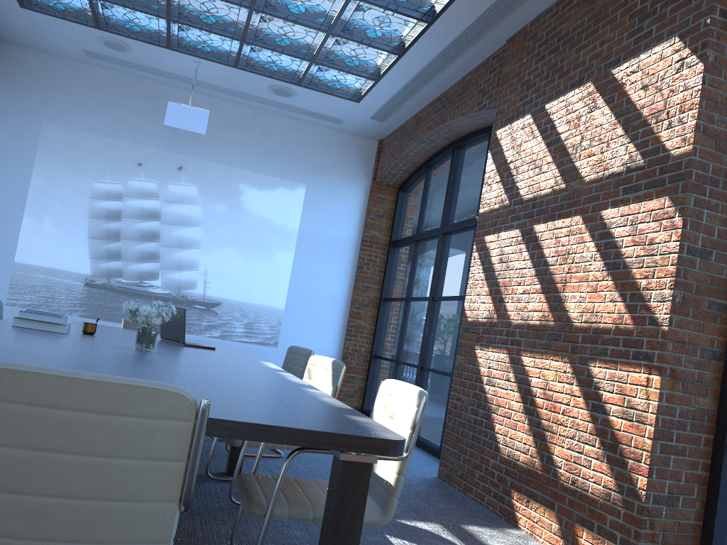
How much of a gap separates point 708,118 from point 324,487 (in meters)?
2.79

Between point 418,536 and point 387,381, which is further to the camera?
point 418,536

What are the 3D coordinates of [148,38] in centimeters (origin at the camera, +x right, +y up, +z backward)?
(-242, 292, -710)

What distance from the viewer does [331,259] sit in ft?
29.8

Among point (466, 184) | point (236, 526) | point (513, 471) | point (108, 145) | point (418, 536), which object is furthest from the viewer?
point (108, 145)

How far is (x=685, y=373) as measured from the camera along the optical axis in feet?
10.9

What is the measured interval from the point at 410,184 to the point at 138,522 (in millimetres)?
7951

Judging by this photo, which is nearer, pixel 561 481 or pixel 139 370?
pixel 139 370

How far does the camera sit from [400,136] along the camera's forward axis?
8.43 m

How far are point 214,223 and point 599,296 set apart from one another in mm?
5964

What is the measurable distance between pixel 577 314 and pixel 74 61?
23.8 ft

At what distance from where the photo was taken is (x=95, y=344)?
138 inches

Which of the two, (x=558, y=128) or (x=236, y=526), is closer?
(x=236, y=526)

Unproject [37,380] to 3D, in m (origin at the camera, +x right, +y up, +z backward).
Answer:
(-0.67, -0.17, -1.29)

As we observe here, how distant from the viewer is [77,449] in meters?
1.33

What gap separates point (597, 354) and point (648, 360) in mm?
424

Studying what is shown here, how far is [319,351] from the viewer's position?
902cm

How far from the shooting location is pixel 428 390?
283 inches

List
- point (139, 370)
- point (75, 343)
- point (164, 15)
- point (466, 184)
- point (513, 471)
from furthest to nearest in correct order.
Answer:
point (466, 184) → point (164, 15) → point (513, 471) → point (75, 343) → point (139, 370)

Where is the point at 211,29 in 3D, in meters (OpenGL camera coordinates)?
(-1.59, 2.81, -6.60)

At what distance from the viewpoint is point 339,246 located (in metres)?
9.12

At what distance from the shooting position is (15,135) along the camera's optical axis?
7889 millimetres

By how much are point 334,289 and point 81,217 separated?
11.4 feet
